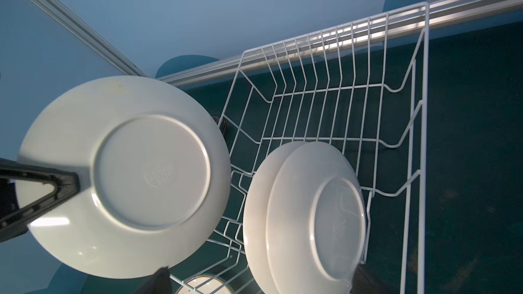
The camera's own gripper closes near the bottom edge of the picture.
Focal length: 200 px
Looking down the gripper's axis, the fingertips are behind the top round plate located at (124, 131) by 0.112 meters.
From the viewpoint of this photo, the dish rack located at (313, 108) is 0.431 meters away.
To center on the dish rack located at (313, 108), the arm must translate right.
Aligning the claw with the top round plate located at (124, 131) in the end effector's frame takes 0.118 meters left and 0.031 meters up.
